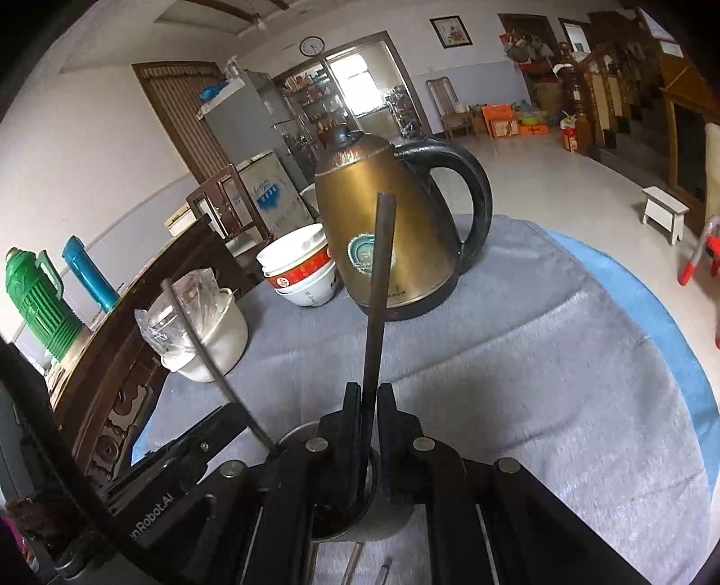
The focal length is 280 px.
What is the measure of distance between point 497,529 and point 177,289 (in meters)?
0.464

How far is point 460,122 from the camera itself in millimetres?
3103

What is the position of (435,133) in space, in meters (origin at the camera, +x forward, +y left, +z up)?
(3.508, -1.104, 2.869)

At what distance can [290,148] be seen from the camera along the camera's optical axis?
2.317m

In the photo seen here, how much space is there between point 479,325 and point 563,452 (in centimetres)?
16.7

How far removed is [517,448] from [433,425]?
8.2 cm

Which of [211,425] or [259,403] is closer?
[211,425]

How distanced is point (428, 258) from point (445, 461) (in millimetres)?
260

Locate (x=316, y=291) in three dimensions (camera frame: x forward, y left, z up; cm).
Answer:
(40.1, 7.0, 3.8)

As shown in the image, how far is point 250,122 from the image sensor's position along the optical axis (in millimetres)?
2011

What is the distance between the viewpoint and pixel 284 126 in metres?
2.272

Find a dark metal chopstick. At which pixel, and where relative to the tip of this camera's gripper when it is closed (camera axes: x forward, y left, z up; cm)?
(378,293), offset (-2.5, -0.4, 4.6)

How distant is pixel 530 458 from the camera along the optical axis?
0.174 metres

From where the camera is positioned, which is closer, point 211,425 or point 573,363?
point 211,425

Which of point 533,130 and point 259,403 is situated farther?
point 533,130

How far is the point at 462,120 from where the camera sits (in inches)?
121.09

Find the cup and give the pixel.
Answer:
[383,527]

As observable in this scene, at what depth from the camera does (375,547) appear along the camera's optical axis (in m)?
0.171

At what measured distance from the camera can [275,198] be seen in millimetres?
1925
